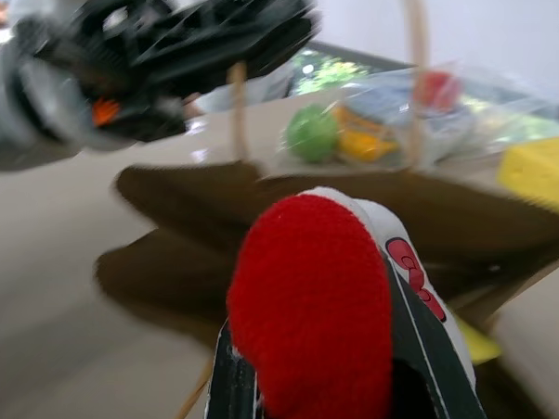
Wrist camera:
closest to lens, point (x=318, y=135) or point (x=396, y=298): Point (x=396, y=298).
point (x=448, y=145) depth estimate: 407 mm.
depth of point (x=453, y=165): 419 mm.
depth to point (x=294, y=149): 461 mm.
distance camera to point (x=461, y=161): 423 mm.
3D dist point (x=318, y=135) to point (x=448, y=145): 147 mm.
